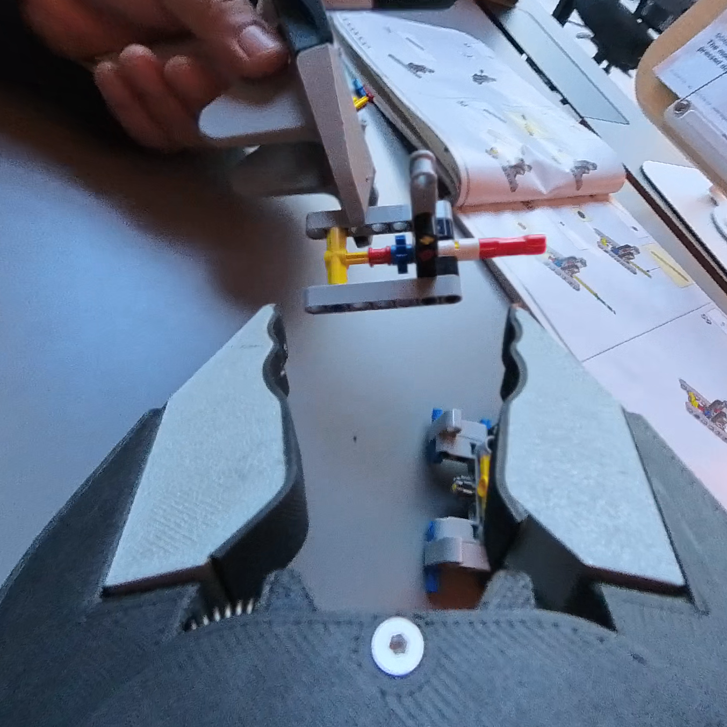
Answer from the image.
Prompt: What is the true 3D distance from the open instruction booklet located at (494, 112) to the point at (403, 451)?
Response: 0.306 metres

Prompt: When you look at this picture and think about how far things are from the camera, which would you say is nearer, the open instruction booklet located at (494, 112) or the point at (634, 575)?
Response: The point at (634, 575)

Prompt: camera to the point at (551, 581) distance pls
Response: 0.065 metres

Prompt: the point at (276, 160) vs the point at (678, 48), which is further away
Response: The point at (678, 48)

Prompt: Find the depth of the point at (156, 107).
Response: 0.198 metres

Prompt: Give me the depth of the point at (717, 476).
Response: 0.229 metres

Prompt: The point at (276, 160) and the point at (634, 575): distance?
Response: 0.199 metres

